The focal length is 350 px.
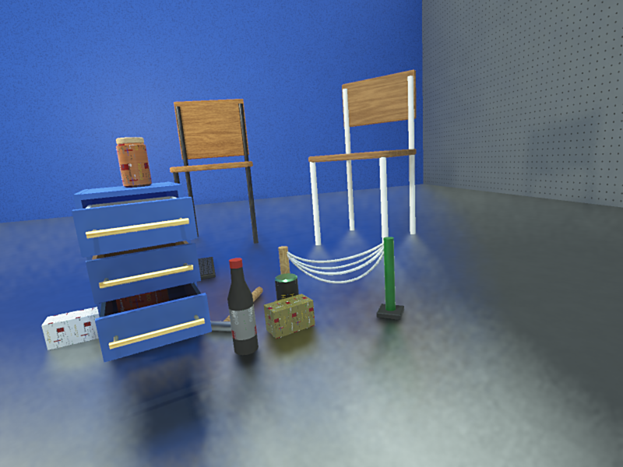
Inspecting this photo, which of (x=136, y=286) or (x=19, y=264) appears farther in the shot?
(x=19, y=264)

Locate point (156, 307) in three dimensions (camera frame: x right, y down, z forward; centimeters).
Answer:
(-29.8, 14.3, 67.6)

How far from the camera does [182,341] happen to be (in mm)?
942

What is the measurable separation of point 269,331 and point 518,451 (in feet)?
1.976

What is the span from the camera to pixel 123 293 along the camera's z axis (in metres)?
0.687

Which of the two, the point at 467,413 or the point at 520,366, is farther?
the point at 520,366

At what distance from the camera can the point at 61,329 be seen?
95.2 cm

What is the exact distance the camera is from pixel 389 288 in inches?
38.56

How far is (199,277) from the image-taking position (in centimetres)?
75.2

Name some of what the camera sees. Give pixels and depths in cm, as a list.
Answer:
- jar [133,162]: 91.7 cm
- box [70,328]: 96.1 cm
- bottle [241,311]: 82.8 cm

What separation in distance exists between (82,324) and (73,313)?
5.8cm

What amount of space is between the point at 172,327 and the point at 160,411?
0.548 ft

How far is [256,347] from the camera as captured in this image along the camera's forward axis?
0.868 metres

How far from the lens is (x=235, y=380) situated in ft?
2.477

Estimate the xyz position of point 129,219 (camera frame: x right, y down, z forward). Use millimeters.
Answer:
(-330, -25, 641)

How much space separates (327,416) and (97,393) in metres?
0.494

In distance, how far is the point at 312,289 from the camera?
4.087ft

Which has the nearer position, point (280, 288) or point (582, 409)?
point (582, 409)
